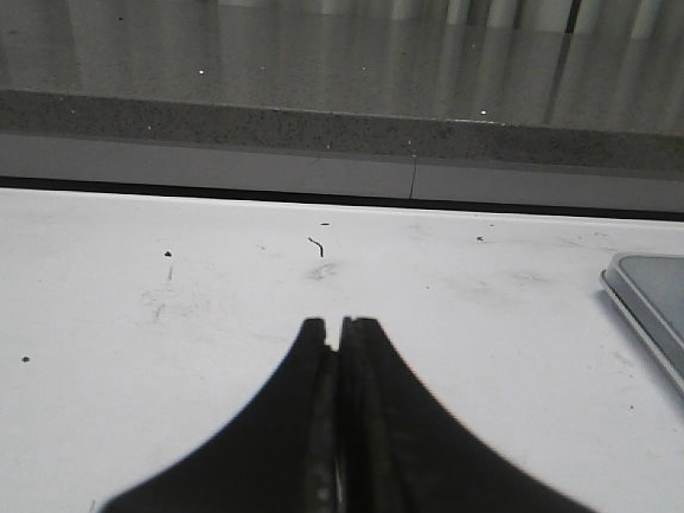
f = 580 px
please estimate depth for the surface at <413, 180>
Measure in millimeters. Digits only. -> 580
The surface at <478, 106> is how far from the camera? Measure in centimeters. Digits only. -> 59.3
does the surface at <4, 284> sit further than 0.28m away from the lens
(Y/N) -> Y
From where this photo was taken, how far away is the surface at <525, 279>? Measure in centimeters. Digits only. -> 48.9
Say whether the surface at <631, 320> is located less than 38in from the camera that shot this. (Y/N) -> Y
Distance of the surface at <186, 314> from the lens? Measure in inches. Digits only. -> 16.3
